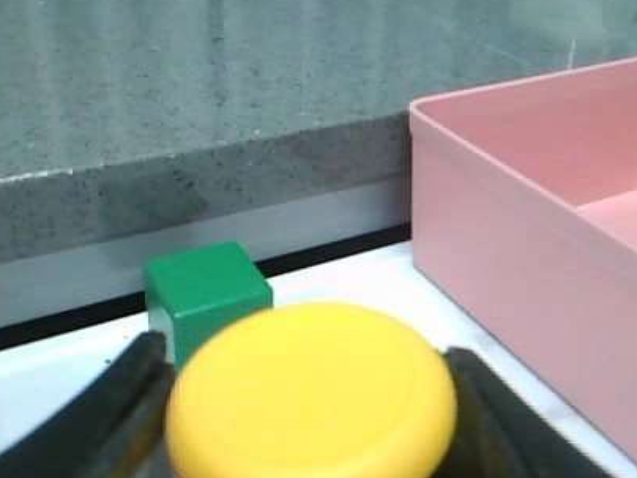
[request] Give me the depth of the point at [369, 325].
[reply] Estimated at 4.5 in.
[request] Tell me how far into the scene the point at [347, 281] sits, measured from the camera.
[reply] The point at [347, 281] sits about 17.3 in away.
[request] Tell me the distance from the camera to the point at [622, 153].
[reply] 20.5 in from the camera.
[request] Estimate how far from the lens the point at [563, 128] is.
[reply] About 18.8 in.
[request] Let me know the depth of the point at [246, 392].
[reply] Approximately 4.1 in.
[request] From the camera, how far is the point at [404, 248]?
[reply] The point at [404, 248] sits about 18.5 in away.
